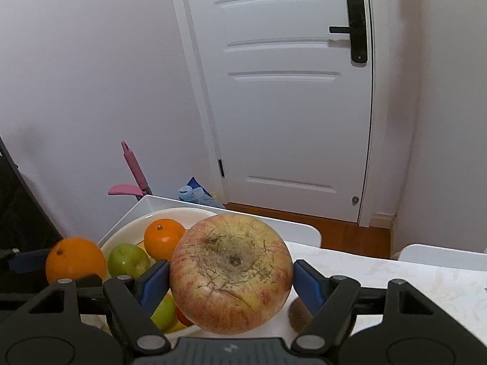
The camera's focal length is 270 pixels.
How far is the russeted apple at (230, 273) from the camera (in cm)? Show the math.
True size ~ 5.8 cm
Opposite edges: (169, 272), (293, 276)
Apparent size = sqrt((293 - 169)**2 + (276 - 272)**2) = 124 px
Depth = focal length * true size / apparent size = 270 * 5.8 / 124 = 12.6 cm
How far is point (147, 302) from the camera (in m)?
0.098
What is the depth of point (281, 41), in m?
0.952
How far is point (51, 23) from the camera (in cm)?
54.7
